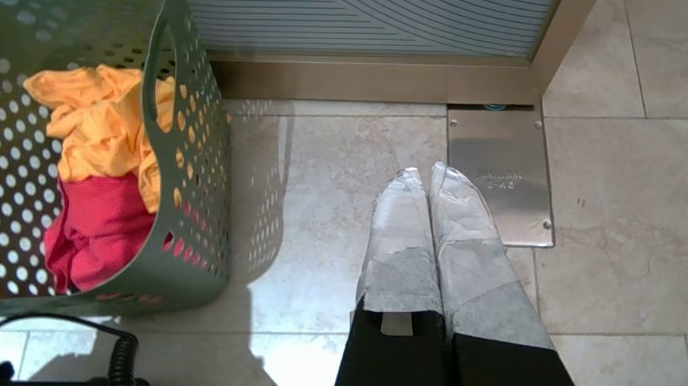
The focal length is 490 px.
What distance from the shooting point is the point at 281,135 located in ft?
2.452

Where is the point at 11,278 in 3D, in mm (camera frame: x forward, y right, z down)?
(599, -392, 101)

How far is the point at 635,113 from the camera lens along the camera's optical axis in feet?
2.333

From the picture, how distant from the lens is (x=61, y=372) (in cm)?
66.9

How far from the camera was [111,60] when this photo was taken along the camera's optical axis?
2.283 feet

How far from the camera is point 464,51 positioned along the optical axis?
678 mm

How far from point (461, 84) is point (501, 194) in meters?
0.178

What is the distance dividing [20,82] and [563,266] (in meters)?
0.754

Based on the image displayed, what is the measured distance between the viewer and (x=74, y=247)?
25.75 inches

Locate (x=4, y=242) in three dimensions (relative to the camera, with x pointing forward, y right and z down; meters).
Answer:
(0.600, -0.399, 0.059)

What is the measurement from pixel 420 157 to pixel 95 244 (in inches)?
17.50

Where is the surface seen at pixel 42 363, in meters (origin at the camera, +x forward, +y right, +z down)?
(0.674, -0.403, 0.229)

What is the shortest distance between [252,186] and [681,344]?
638mm

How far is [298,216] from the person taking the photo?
2.333 feet

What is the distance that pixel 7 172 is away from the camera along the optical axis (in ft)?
2.040

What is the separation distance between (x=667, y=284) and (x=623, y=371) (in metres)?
0.137

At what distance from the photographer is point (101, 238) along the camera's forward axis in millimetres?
618

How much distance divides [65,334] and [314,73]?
0.499 metres
